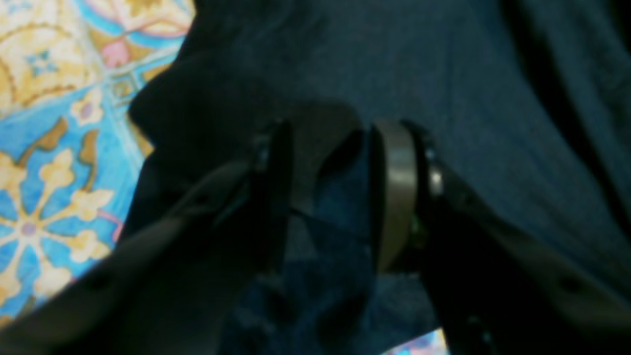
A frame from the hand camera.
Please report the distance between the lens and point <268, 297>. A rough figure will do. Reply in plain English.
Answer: Estimated at 15 cm.
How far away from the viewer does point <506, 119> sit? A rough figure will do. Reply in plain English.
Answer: 15 cm, roughly.
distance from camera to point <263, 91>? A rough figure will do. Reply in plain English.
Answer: Looks like 14 cm.
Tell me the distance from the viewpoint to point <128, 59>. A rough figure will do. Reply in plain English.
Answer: 16 cm from the camera.
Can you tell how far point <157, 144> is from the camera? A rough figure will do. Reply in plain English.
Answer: Approximately 15 cm.
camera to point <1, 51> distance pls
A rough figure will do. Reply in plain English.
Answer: About 16 cm from the camera.
